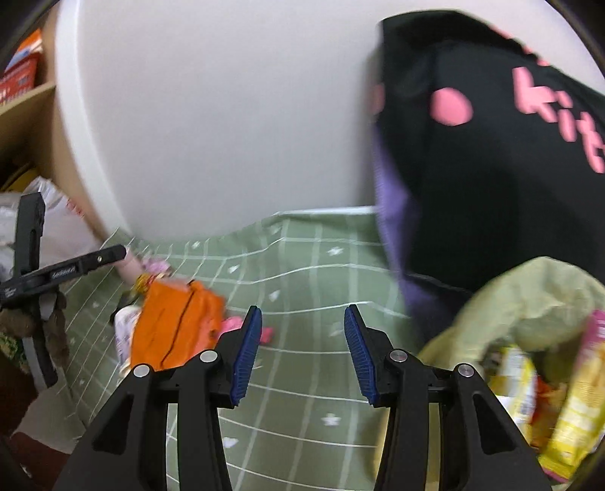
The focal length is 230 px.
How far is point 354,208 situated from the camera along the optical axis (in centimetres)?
28.0

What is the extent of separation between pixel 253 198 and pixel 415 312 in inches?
11.03

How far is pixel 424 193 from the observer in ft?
0.630

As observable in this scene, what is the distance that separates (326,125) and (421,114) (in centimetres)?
12.8

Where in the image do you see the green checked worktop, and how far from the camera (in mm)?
[321,272], 272 mm

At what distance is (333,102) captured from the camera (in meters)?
0.240

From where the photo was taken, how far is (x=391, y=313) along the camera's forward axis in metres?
0.227

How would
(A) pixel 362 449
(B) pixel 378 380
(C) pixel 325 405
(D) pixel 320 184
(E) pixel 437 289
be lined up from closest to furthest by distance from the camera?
1. (B) pixel 378 380
2. (A) pixel 362 449
3. (C) pixel 325 405
4. (E) pixel 437 289
5. (D) pixel 320 184

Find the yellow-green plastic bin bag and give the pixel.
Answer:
[529, 302]

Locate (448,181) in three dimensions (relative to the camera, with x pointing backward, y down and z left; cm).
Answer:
(-17.2, -6.4, -13.2)

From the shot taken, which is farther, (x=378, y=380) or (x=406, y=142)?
(x=406, y=142)

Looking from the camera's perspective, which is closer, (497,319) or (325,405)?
(497,319)

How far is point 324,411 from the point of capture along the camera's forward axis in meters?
0.194

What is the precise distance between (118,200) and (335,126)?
1.585 ft

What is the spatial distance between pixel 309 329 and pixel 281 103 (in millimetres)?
279

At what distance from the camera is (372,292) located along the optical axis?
238 mm

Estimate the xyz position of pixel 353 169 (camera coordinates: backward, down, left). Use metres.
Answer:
(-0.294, -0.114, -0.070)

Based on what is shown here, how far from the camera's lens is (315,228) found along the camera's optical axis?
312 millimetres

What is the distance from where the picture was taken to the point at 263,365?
0.244 meters
